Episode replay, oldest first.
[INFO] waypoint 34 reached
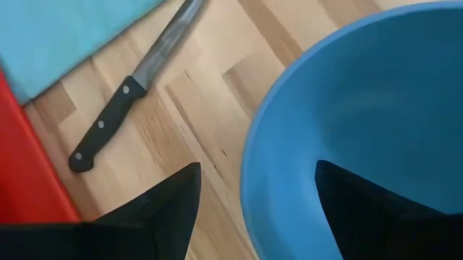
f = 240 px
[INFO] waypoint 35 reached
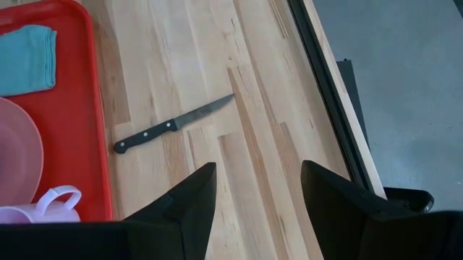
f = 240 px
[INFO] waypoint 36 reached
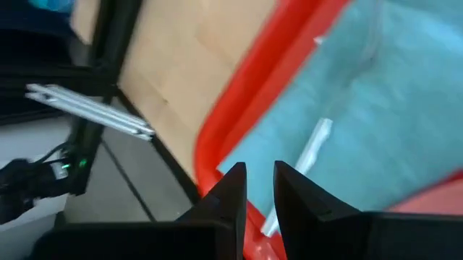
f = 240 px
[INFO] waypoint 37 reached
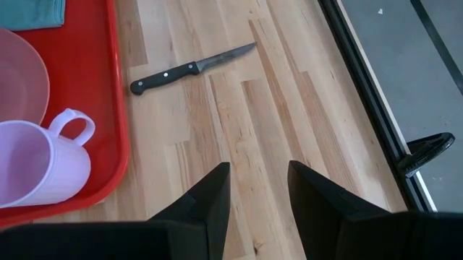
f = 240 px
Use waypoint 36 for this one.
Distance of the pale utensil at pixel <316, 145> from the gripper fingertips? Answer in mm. 88 mm
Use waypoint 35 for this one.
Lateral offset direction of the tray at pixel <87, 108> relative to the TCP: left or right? left
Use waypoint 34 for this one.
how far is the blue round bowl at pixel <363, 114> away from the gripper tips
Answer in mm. 86 mm
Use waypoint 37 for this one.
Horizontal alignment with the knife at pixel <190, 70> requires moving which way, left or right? left
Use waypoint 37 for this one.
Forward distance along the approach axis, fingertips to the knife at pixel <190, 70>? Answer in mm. 275 mm
